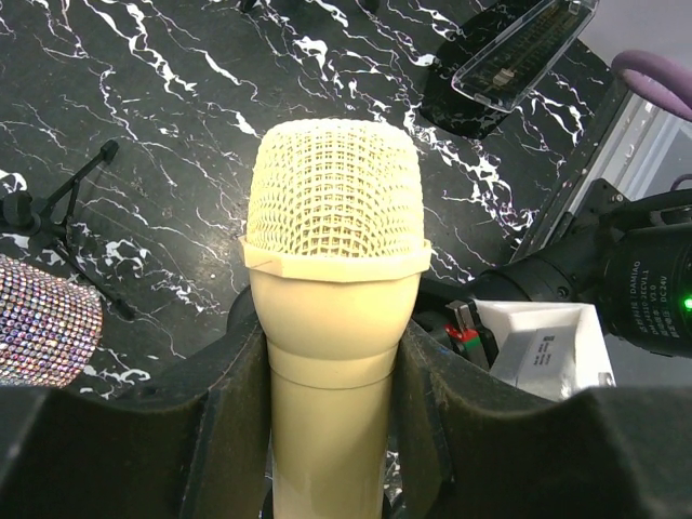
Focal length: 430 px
I need to know: is the spot at [150, 344] nearer the camera than the spot at [336, 226] is?

no

How far from the camera would you say the spot at [647, 138] is? Report lengths in millimeters. Number only.

599

Can you tell if the spot at [447, 95] is closer to the camera than the spot at [501, 325]?

no

Please estimate how far the spot at [447, 95] lies from the spot at [501, 325]. Report lengths in millimeters. Number only.

402

I want to know how far the spot at [115, 271] is from the spot at [647, 138]. Report lengths in millimeters. Number only.

717

Please determine how far apart the spot at [150, 344] and the spot at [336, 226] are. Report lengths in millimeters. Number only.

399

